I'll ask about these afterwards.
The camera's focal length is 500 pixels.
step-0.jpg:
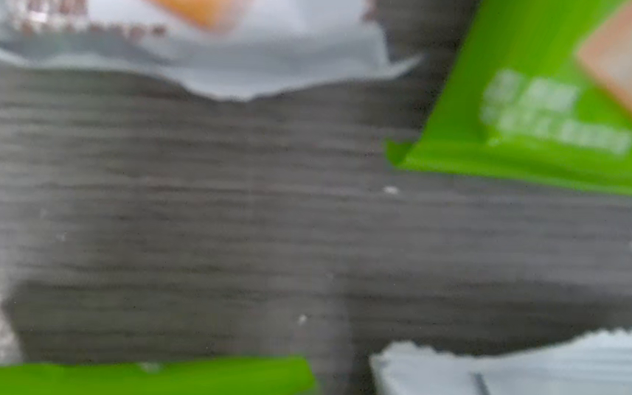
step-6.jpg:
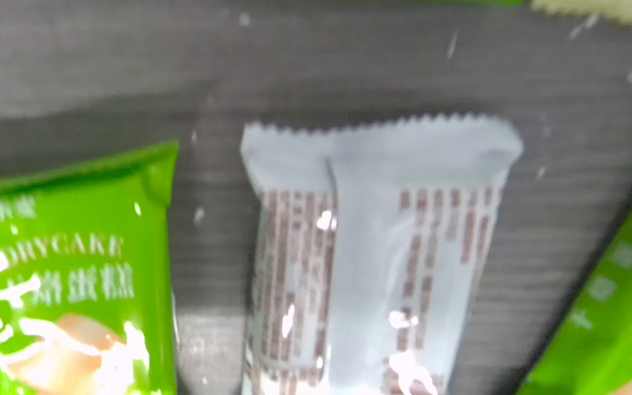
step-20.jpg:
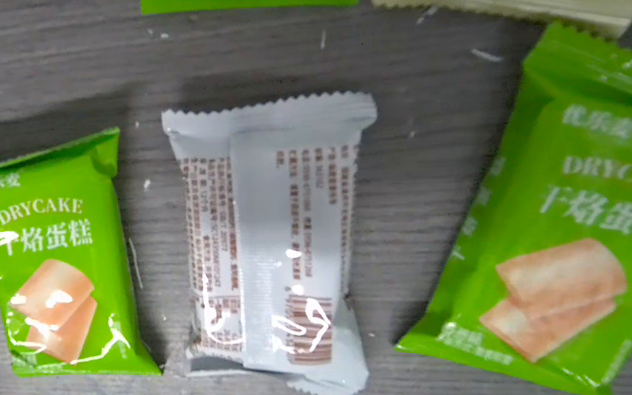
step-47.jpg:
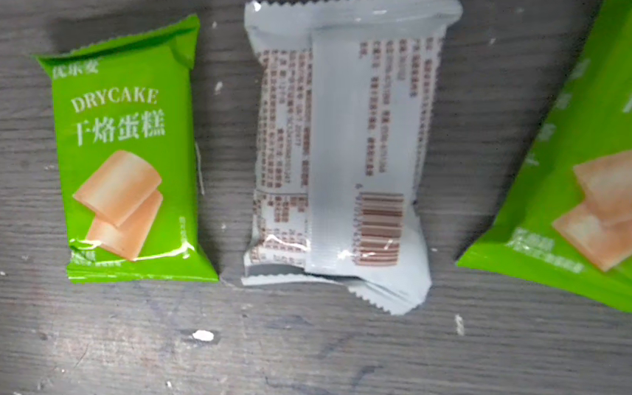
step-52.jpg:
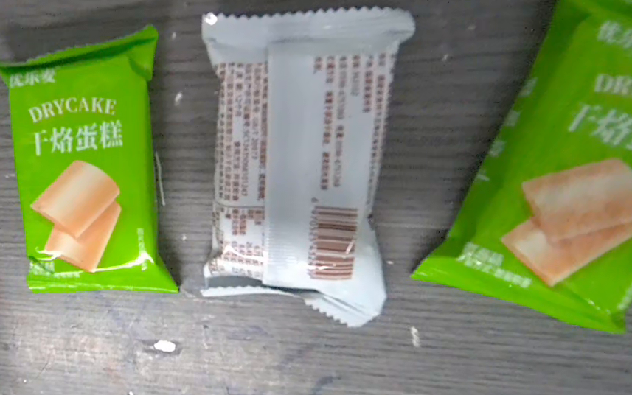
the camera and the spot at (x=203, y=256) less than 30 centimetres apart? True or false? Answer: true
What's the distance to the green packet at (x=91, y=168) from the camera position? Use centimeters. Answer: 13.9 centimetres
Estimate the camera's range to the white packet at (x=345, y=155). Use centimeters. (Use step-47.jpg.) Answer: 15.0 centimetres
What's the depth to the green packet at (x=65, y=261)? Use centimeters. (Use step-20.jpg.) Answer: 13.5 centimetres
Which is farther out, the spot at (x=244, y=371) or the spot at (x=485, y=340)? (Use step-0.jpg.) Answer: the spot at (x=485, y=340)
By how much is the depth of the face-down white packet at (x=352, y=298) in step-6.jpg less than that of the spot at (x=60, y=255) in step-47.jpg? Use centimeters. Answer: 5.2 centimetres
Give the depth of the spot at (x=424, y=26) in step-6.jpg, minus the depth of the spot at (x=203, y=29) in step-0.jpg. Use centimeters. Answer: 6.1 centimetres
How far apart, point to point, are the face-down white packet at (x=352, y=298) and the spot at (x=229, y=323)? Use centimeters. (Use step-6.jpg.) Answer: 3.2 centimetres
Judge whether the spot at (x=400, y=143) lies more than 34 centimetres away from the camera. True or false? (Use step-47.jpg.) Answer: false
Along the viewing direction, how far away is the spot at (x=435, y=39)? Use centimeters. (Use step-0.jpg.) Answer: 8.1 centimetres
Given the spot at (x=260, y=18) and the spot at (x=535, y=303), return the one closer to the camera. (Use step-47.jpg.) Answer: the spot at (x=260, y=18)
